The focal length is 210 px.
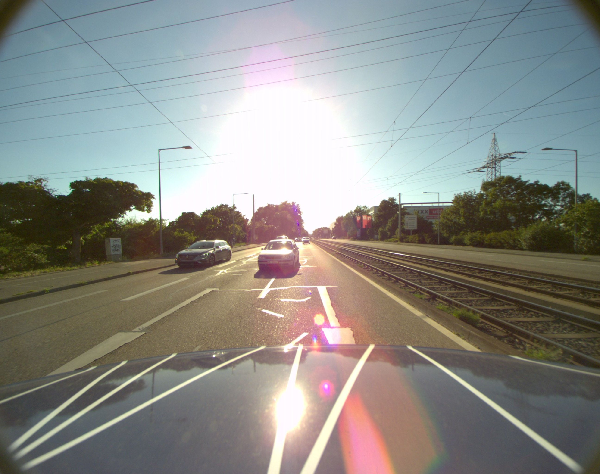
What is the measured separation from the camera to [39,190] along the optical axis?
9298mm

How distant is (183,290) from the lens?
692cm

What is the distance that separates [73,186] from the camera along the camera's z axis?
1039 centimetres

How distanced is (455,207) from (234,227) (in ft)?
129

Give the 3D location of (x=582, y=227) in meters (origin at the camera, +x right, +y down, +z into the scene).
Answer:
(21.67, -0.92, 16.20)

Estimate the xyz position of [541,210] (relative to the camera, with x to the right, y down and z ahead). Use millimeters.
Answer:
(30660, -3718, 26856)

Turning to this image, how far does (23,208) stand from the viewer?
28.8 ft

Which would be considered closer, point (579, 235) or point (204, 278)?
point (204, 278)

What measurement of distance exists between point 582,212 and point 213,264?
2672 centimetres

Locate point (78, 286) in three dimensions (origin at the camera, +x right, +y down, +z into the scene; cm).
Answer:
(-779, 164, 736)

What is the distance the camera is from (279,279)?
326 inches

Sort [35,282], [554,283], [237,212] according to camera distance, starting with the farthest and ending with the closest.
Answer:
[237,212]
[35,282]
[554,283]

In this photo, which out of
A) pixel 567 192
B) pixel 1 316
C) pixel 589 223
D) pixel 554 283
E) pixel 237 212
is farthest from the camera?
pixel 237 212

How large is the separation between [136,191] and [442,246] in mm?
35675

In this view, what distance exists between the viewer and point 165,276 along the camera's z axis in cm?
952

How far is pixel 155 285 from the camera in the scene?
7806 millimetres

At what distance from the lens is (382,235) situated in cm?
5915

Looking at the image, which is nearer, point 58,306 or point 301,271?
point 58,306

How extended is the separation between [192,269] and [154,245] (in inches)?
455

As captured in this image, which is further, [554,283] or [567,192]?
[567,192]

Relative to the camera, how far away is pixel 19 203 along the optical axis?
8770mm

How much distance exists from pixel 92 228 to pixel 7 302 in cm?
704

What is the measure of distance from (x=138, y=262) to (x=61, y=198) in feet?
15.9
